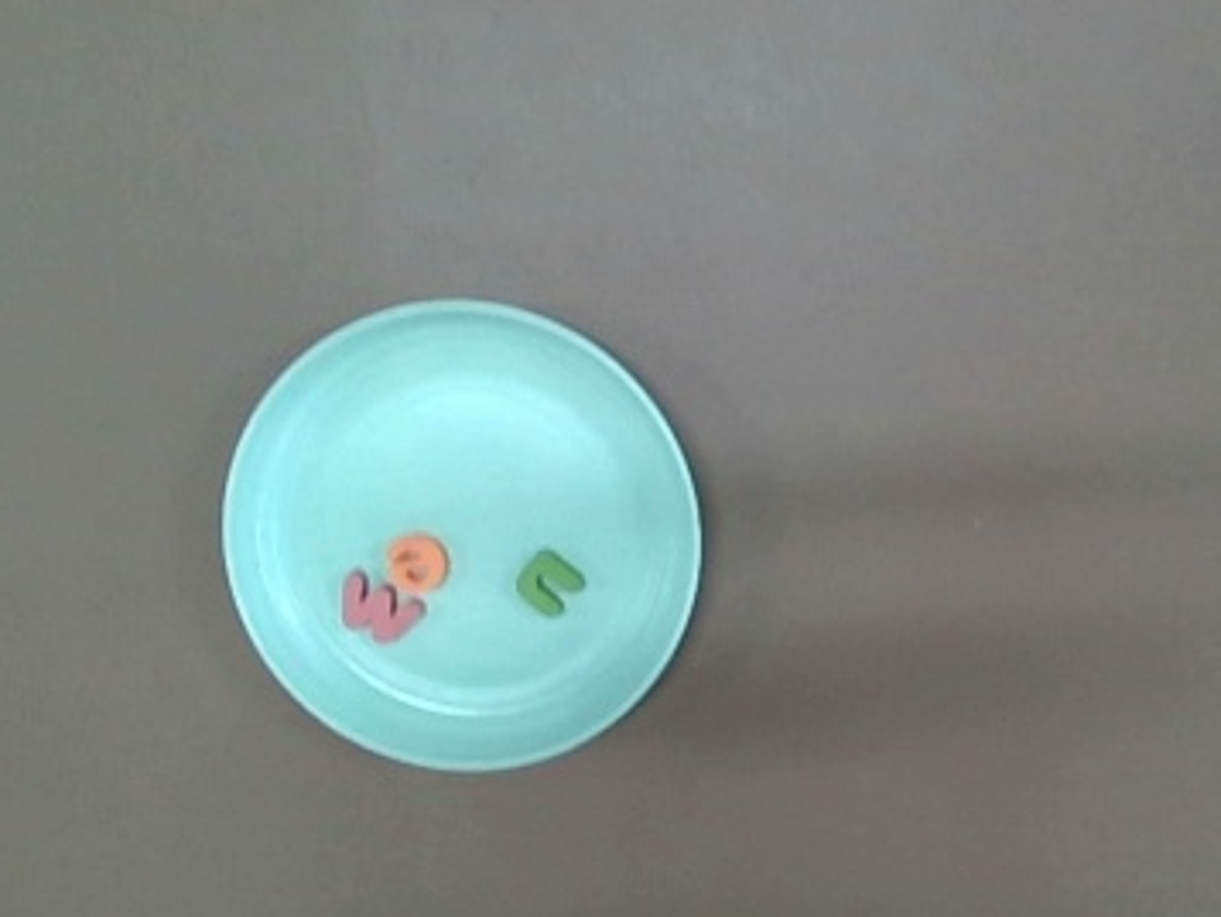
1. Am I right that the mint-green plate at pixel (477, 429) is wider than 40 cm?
no
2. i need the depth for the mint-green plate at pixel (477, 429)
roughly 0.563 m
